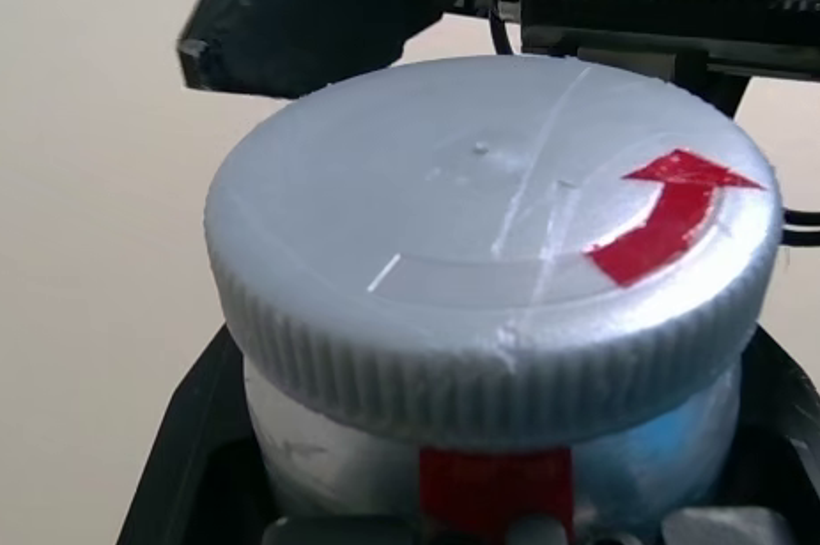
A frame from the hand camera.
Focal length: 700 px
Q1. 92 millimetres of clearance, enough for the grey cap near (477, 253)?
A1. yes

